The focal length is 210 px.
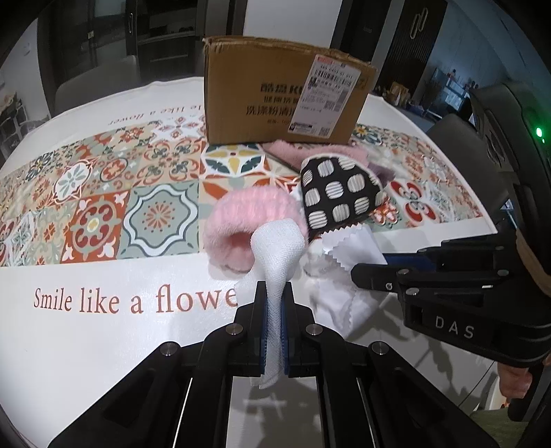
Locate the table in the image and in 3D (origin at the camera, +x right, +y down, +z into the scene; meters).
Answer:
(102,328), at (-0.154, 0.091, 0.126)

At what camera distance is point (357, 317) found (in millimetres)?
142

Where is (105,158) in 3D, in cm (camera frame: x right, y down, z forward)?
(-27.1, -11.0, 25.0)

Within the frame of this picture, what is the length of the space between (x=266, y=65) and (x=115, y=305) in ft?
0.976

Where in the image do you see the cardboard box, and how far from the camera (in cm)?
[276,98], 24.4 cm

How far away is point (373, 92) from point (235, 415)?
9.508 ft

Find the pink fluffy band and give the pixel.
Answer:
[241, 220]

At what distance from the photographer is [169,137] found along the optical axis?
29.1cm

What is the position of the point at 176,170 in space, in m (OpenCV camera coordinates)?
(-0.126, -0.069, 0.248)

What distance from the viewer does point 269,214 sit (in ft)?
0.473

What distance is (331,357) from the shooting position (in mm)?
61

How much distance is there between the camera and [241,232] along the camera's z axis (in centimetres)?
15.1

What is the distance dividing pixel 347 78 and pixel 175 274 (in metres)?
0.313

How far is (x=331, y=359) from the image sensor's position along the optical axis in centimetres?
6.0

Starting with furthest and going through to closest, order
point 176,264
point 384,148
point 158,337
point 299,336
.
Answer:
point 384,148
point 176,264
point 158,337
point 299,336

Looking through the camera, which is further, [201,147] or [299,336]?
[201,147]

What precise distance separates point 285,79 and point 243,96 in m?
0.057

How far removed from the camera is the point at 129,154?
10.14 inches

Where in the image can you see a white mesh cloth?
(276, 255)

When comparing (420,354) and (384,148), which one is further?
(384,148)

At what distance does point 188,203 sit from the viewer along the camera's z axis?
8.63 inches
